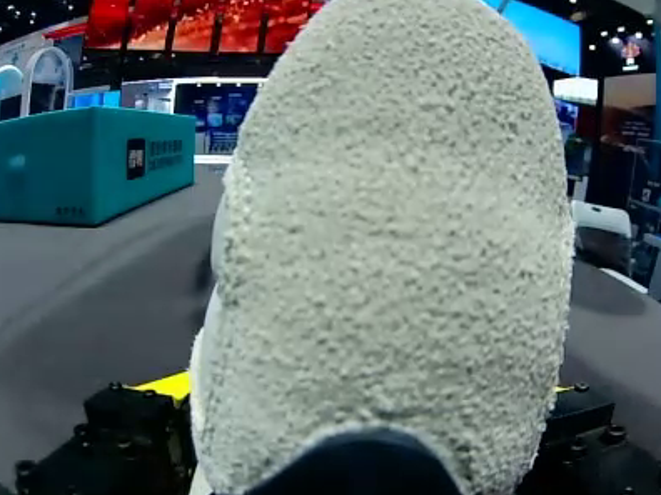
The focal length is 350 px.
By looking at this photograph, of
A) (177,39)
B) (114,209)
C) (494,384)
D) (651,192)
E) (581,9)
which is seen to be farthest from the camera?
(177,39)

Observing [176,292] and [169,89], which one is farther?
[169,89]

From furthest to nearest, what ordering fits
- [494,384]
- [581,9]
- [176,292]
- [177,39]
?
1. [177,39]
2. [581,9]
3. [176,292]
4. [494,384]

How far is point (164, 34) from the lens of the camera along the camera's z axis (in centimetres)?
414.9

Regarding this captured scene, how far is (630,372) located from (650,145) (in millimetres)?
2460

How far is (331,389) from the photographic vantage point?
0.05m

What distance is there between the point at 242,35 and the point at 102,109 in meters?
5.08

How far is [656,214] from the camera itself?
1445 millimetres

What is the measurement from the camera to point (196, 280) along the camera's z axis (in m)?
0.25

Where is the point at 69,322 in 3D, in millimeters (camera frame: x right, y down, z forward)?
(-159, 45, 167)

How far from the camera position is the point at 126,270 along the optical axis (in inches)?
9.86

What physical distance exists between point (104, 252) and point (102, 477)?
29.3 centimetres

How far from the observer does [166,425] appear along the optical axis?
66 millimetres

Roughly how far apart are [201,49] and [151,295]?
536.5 centimetres

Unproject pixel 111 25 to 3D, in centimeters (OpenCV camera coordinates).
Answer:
(-351.5, -338.1, 387.9)

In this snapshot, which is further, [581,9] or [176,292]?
[581,9]

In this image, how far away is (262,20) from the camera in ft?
14.14

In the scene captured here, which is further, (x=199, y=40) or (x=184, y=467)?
(x=199, y=40)

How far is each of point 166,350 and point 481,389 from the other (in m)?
0.16

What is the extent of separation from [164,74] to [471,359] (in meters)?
5.64

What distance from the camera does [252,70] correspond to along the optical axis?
15.079 ft

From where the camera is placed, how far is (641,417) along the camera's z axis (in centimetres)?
10.8

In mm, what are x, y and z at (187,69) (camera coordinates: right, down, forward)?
(-2158, -2596, 4433)
